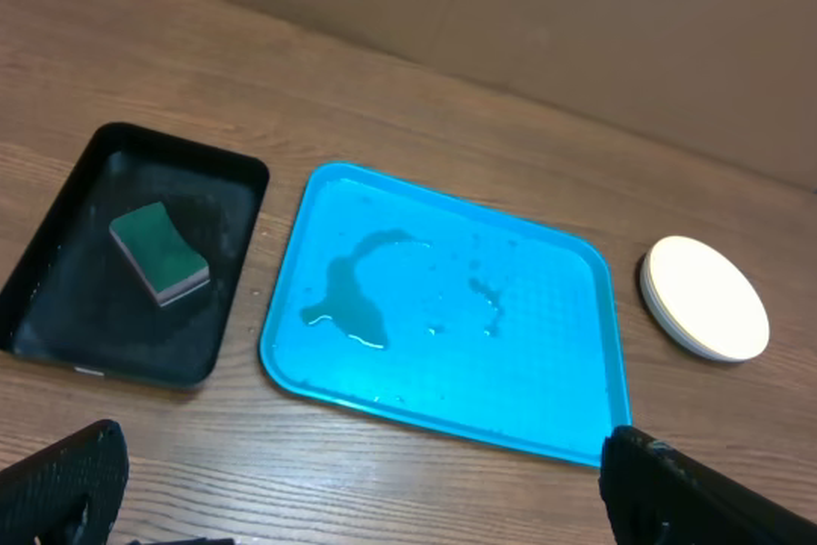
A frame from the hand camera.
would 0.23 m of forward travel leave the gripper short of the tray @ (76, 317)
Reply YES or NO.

YES

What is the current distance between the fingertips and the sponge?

0.420 m

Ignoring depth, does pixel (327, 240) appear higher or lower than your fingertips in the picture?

higher

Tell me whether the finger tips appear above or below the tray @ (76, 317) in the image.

below

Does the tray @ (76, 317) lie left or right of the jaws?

left

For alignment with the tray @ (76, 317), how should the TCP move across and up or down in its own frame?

left 0.264 m and down 0.161 m

